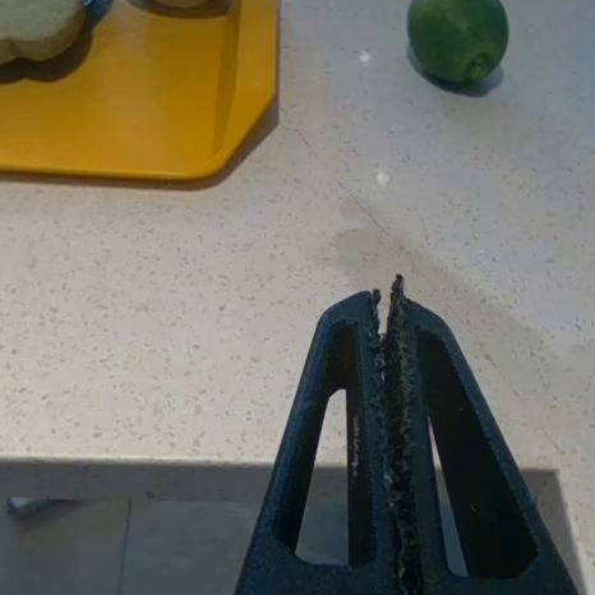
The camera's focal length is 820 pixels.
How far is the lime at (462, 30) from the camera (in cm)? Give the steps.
True size: about 6.9 cm
Edge pixels: (407, 30), (508, 30)
Size in pixels = 508 - 407 = 101 px
Distance from the camera = focal length * true size / size in pixels = 820 * 6.9 / 101 = 56.0 cm
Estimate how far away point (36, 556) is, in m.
1.254
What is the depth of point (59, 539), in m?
1.272
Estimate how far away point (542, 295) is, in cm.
46.8
